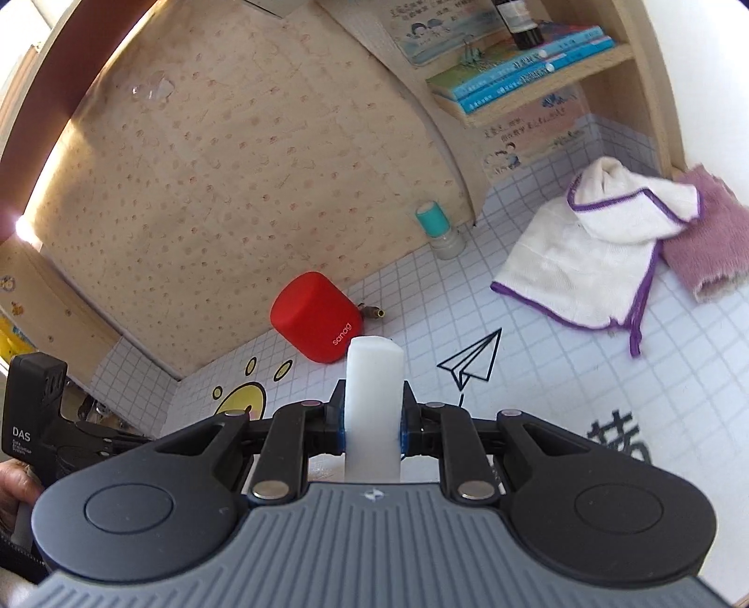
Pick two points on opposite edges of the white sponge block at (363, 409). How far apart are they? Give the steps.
Real size ≈ 1.7 cm
Edges: (344, 408), (401, 411)
Size in the image = √((401 − 344)² + (411 − 408)²) = 57 px
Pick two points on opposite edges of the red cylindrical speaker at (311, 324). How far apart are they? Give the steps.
Real size ≈ 7.4 cm
Edges: (293, 345), (340, 292)
Size in the image = √((340 − 293)² + (345 − 292)²) = 71 px
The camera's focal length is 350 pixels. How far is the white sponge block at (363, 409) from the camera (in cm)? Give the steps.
Depth = focal length × real size ÷ size in the image = 350 × 1.7 ÷ 57 = 10.4 cm
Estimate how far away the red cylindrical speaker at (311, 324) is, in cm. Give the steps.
Depth = focal length × real size ÷ size in the image = 350 × 7.4 ÷ 71 = 36.5 cm
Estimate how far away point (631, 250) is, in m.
0.219
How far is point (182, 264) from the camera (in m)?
0.436
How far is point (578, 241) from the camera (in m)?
0.265
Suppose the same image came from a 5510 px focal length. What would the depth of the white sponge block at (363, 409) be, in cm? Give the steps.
Depth = focal length × real size ÷ size in the image = 5510 × 1.7 ÷ 57 = 164.3 cm
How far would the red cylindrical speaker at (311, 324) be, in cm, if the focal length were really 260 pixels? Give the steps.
Depth = focal length × real size ÷ size in the image = 260 × 7.4 ÷ 71 = 27.1 cm
